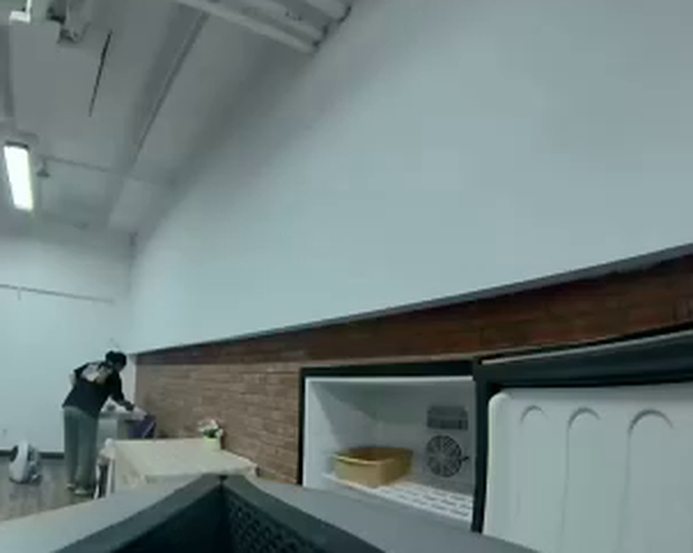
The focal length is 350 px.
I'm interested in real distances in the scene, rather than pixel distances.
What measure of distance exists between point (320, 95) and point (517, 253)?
1.159 meters

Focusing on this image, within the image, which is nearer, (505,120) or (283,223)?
(505,120)

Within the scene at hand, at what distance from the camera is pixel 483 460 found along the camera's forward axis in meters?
0.354

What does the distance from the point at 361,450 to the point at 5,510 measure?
2.866 meters

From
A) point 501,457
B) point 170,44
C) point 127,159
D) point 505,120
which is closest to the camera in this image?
point 501,457

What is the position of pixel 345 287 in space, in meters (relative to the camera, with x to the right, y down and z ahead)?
(-0.003, 0.041, 1.264)

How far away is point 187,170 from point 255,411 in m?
2.283

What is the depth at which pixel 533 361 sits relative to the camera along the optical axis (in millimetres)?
321

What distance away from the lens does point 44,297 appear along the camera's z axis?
3121 mm

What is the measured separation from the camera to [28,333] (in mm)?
2884

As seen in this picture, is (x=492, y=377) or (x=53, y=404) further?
(x=53, y=404)

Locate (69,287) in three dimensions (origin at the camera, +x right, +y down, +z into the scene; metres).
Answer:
(-3.366, 0.103, 3.374)

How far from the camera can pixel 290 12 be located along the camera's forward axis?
143.8cm

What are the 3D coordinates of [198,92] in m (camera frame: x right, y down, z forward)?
(-0.995, -1.368, 2.213)

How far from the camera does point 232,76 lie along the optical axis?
7.048 feet

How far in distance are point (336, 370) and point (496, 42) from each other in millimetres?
1033

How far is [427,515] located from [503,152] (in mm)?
858

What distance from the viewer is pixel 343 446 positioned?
71.1 cm

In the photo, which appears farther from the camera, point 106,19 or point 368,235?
point 106,19

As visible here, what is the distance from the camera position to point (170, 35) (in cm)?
180.8

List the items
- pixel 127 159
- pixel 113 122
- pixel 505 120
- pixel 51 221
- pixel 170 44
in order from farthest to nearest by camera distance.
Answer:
1. pixel 51 221
2. pixel 127 159
3. pixel 113 122
4. pixel 170 44
5. pixel 505 120

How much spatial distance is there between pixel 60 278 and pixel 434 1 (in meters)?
4.528

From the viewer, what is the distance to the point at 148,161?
2.805 m
